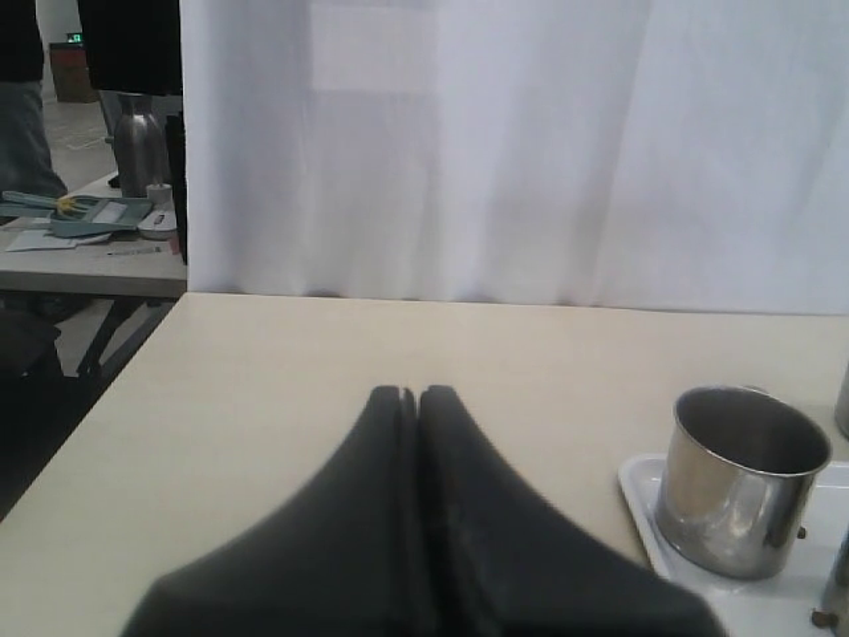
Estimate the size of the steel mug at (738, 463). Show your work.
Real size ≈ 11.0 cm
Endpoints: (696, 563), (767, 395)
Apparent size = √((767 - 696)² + (563 - 395)²) = 182 px
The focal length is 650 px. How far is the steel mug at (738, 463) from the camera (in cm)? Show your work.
Depth = focal length × real size / apparent size = 650 × 11.0 / 182 = 39.3 cm
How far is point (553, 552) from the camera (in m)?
0.066
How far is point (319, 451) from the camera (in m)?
0.473
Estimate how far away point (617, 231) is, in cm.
68.0
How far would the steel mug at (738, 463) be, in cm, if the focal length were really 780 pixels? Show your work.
Depth = focal length × real size / apparent size = 780 × 11.0 / 182 = 47.1 cm
